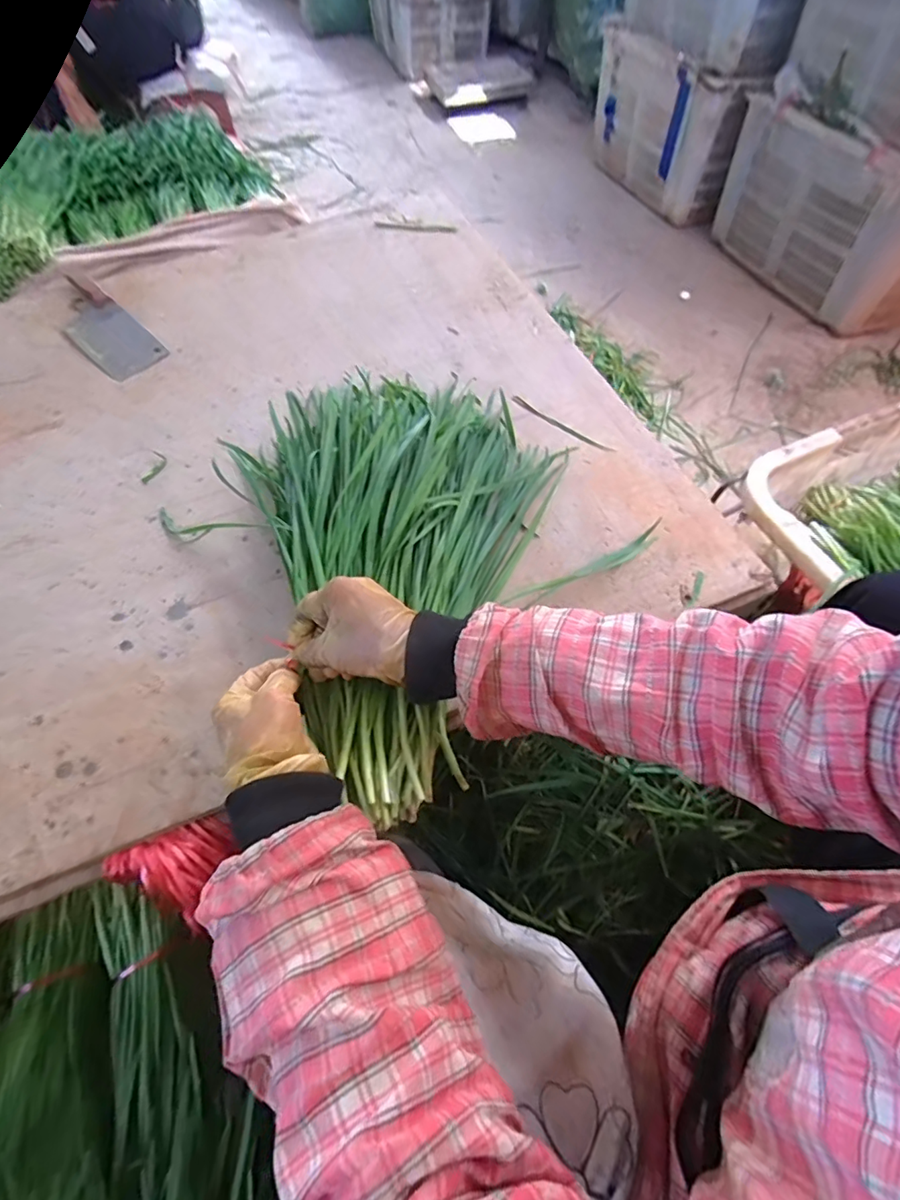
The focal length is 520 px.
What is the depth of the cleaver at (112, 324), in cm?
77.4
